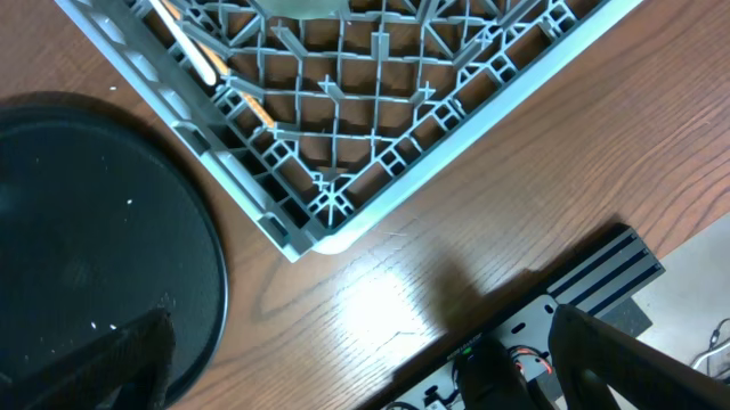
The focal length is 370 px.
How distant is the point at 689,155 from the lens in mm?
361

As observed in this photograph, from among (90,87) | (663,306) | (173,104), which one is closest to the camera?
(173,104)

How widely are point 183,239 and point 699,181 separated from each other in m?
0.531

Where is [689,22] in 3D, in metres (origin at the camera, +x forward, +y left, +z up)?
(0.340, -0.304, 0.168)

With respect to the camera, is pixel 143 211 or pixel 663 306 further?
pixel 663 306

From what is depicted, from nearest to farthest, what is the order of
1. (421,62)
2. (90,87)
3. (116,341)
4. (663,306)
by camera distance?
(116,341)
(421,62)
(90,87)
(663,306)

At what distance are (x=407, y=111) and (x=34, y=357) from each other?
1.653 feet

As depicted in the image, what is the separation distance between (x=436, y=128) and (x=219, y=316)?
301mm

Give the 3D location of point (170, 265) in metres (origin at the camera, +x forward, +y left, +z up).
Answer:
(0.399, 0.207, -0.068)

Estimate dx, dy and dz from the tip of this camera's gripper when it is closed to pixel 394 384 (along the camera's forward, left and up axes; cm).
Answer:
(32.2, -3.7, -17.0)

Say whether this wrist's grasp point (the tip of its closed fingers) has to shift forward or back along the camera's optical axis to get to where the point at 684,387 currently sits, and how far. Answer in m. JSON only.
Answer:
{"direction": "back", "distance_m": 0.034}

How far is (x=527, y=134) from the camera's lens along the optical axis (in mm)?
364

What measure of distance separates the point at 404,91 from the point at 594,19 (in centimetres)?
17.4

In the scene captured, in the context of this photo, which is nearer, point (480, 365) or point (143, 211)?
point (480, 365)

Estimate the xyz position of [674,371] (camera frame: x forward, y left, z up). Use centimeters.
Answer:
(6.6, -5.6, -3.0)

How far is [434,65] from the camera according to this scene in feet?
1.146

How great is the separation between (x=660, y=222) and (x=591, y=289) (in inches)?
3.94

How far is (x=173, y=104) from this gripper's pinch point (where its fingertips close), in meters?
0.276

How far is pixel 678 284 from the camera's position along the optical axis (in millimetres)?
897

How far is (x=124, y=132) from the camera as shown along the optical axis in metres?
0.373

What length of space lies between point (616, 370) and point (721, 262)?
45.28 inches

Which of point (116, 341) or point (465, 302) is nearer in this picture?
point (116, 341)

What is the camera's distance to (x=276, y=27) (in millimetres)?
331

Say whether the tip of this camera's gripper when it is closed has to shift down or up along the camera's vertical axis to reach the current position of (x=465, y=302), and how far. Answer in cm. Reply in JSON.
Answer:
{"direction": "down", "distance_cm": 7.1}

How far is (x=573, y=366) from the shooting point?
84 mm

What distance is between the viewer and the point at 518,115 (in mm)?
362

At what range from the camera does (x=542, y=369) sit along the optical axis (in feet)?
0.940
